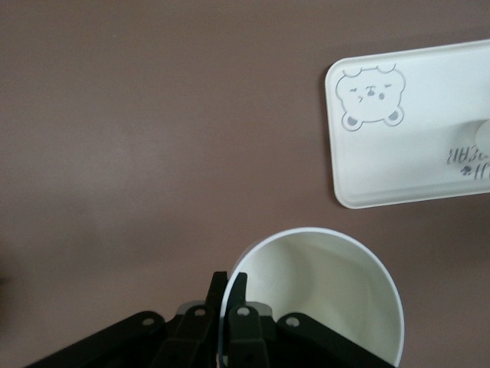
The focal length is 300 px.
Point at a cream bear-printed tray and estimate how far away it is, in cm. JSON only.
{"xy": [407, 110], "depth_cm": 44.2}
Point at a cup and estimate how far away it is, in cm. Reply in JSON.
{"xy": [317, 272], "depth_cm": 20.0}
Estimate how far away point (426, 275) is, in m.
0.478
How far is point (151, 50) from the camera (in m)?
0.436
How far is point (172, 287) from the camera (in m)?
0.484
